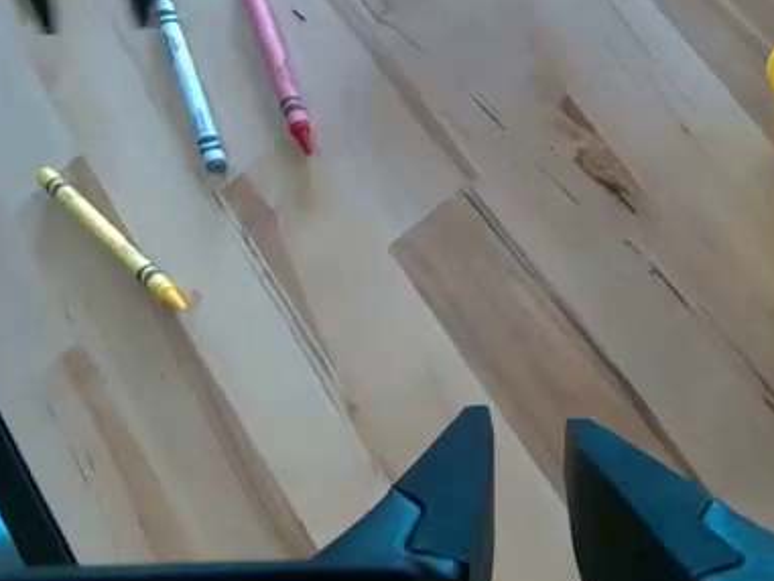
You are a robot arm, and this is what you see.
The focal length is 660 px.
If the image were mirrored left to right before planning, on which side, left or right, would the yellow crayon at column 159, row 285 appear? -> Right.
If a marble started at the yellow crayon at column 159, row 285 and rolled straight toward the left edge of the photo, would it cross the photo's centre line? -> No.
